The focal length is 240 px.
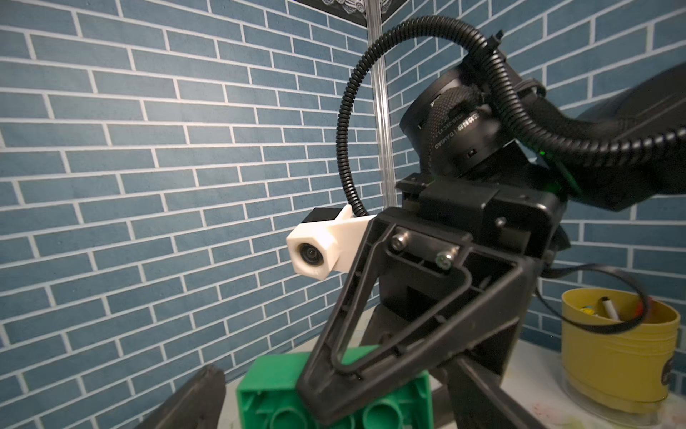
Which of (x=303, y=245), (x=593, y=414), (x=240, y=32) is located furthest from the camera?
(x=240, y=32)

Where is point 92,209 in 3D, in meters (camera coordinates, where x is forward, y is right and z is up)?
(0.426, -0.431, 0.035)

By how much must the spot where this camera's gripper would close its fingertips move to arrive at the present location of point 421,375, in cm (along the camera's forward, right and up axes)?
(0.1, 3.5, -0.4)

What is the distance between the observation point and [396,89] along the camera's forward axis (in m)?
0.73

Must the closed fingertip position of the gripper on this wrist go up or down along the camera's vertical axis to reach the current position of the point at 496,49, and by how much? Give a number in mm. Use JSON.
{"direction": "up", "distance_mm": 136}

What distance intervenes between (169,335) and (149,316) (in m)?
0.05

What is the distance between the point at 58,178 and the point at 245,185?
0.994 feet

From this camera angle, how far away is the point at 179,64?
19.01 inches

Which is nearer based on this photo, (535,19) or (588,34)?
(588,34)

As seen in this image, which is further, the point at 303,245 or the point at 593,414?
the point at 593,414

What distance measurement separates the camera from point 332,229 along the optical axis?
157 mm

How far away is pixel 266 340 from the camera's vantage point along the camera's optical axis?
621 millimetres

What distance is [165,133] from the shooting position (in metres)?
0.48

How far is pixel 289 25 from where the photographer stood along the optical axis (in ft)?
1.98

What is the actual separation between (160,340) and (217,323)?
0.345ft

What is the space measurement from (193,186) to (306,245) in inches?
18.33

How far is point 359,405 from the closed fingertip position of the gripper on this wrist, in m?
0.01

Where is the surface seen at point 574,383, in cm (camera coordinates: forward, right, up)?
(37.9, 37.9, -22.7)

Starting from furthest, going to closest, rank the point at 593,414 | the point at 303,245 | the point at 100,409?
the point at 100,409 > the point at 593,414 > the point at 303,245

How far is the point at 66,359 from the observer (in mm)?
418

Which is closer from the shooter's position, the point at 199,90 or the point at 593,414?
the point at 593,414

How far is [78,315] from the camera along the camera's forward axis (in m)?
0.42

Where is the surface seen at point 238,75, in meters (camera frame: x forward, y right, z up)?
(0.546, -0.219, 0.326)

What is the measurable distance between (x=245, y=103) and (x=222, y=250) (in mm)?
323

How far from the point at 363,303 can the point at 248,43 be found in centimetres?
64.9

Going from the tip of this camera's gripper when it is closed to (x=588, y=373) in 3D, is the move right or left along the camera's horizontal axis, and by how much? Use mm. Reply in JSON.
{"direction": "right", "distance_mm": 381}

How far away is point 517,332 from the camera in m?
0.10
